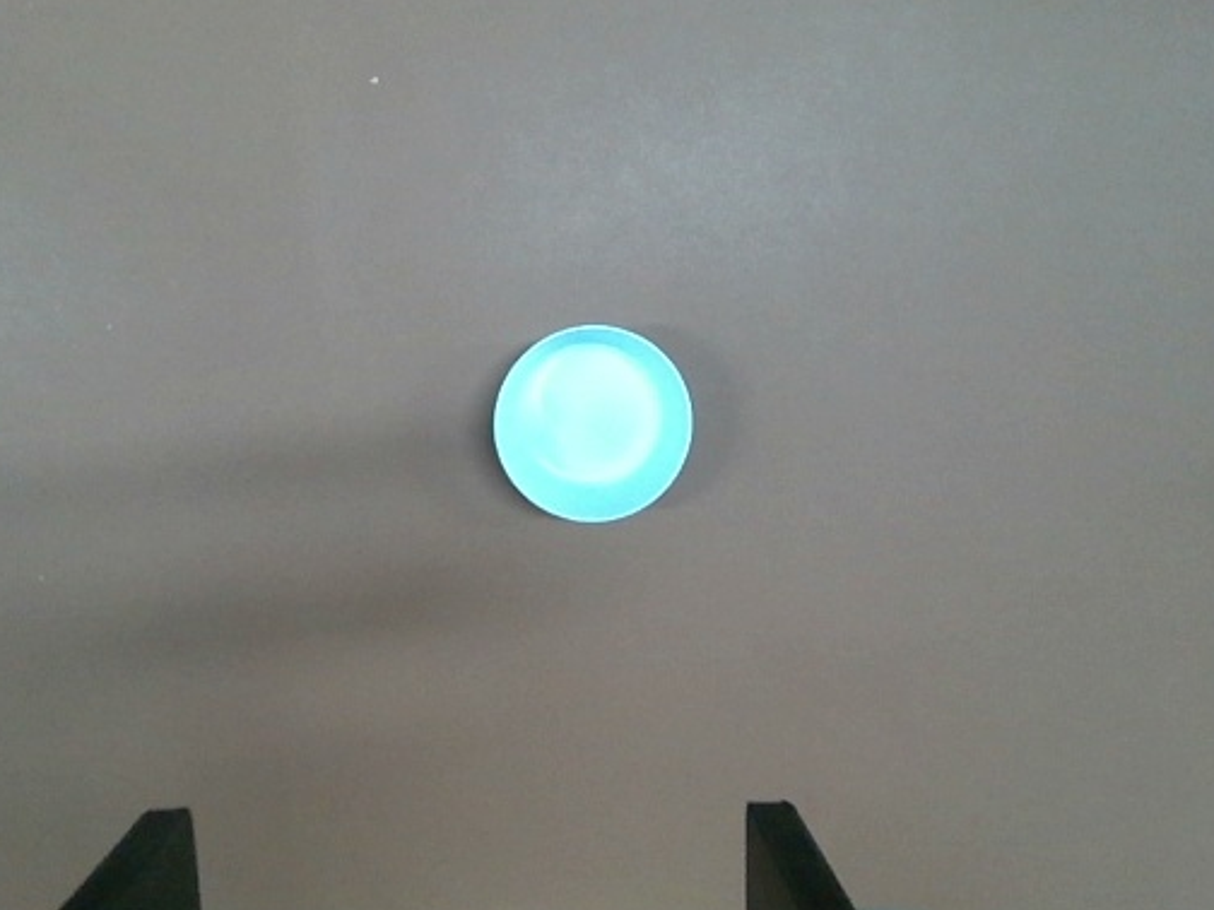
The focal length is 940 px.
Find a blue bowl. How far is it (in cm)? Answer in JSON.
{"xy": [593, 410], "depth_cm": 60.3}
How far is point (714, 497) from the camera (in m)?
0.616
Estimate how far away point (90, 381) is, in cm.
60.7
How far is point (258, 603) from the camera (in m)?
0.636
